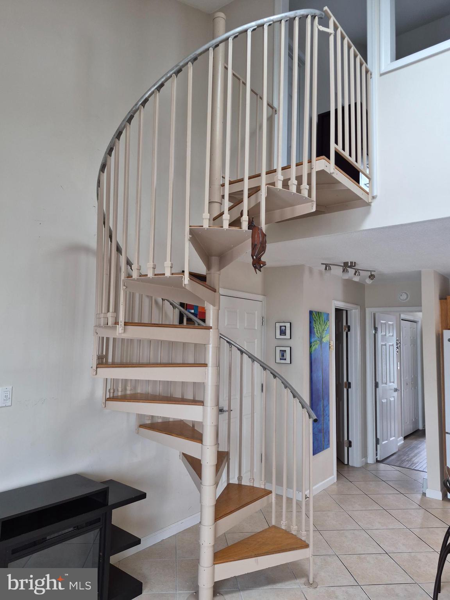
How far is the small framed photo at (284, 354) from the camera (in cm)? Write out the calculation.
Opposite edges: (283, 346), (283, 364)
Physical size ≈ 19.2 cm
Apparent size = 364 - 346 = 18 px
Focal length ≈ 400 px
Distance from the camera = focal length * physical size / apparent size = 400 * 19.2 / 18 = 426.7 cm
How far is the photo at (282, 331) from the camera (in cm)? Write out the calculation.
Opposite edges: (283, 322), (283, 339)
Physical size ≈ 19.2 cm
Apparent size = 339 - 322 = 17 px
Distance from the camera = focal length * physical size / apparent size = 400 * 19.2 / 17 = 451.8 cm
